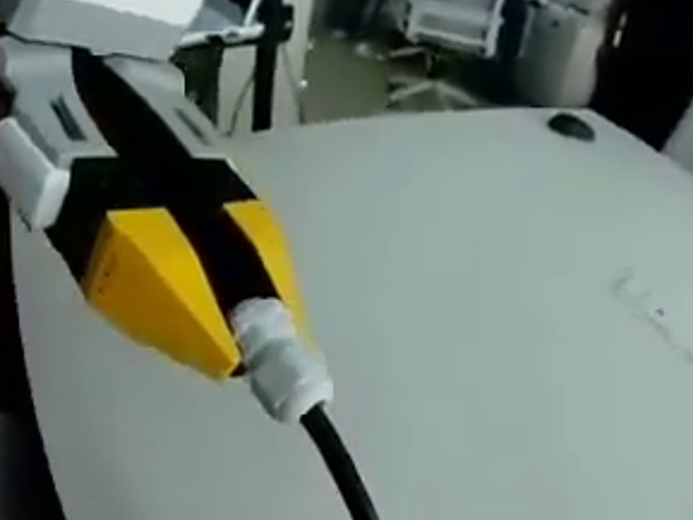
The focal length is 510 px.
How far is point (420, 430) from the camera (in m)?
0.36
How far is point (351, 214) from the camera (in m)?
0.54
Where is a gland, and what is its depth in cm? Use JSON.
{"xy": [276, 358], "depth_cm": 12.1}
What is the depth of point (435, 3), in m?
2.34
